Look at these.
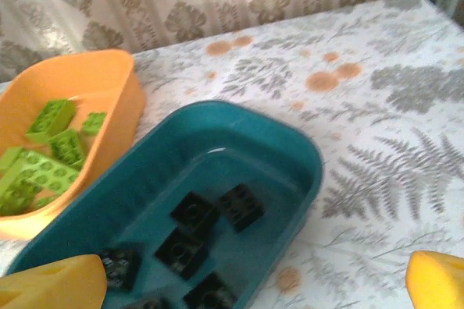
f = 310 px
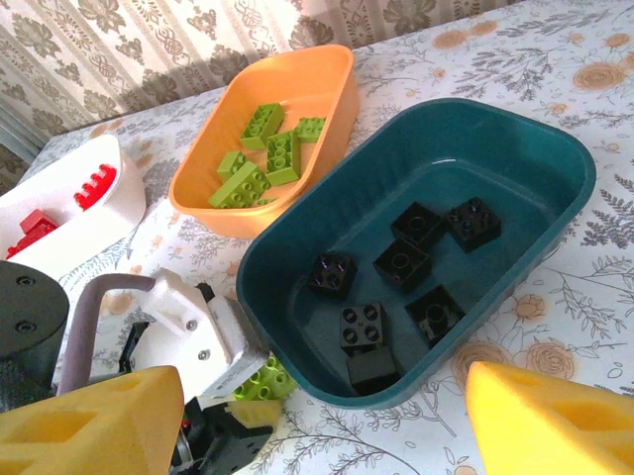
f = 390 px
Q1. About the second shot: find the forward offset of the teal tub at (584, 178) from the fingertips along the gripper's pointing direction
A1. approx. 16.6 centimetres

